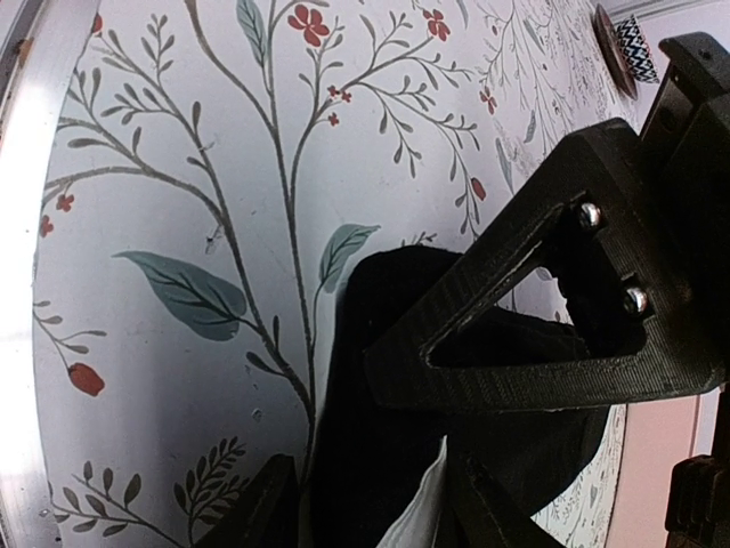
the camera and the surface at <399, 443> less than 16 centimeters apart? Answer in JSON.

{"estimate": true}

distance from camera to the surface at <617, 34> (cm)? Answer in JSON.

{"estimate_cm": 42.0}

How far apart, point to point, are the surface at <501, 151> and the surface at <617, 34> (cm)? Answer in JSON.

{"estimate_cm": 48.8}

